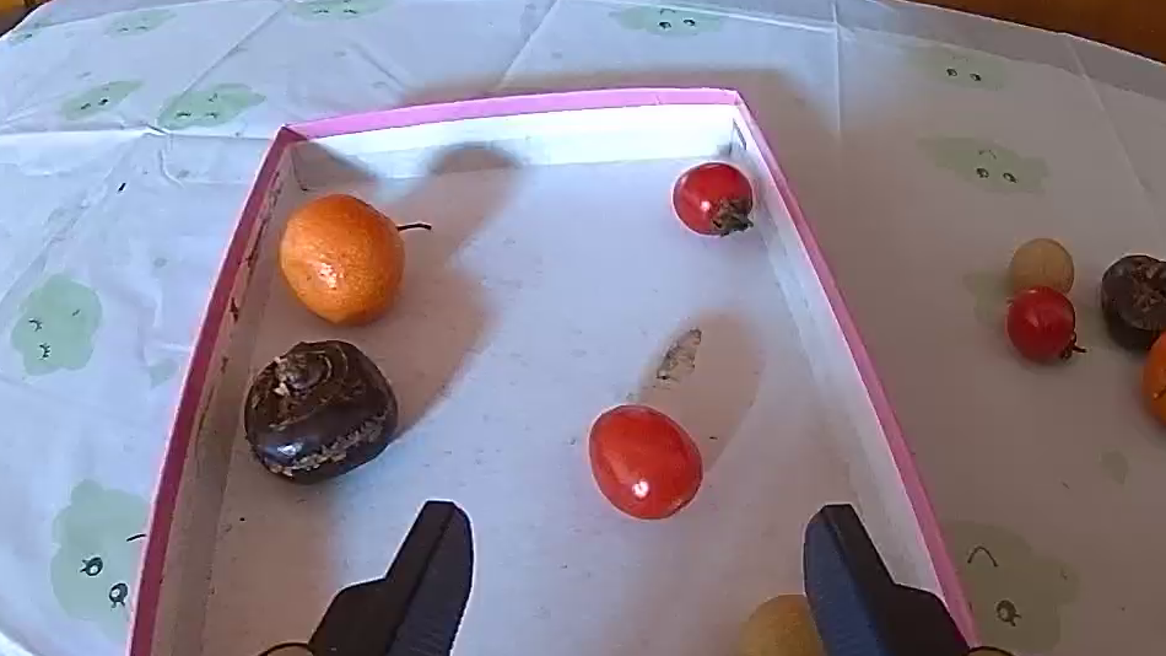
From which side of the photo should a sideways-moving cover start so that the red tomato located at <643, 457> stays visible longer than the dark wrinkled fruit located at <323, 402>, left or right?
left

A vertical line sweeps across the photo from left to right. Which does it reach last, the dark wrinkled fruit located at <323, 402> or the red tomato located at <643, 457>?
the red tomato

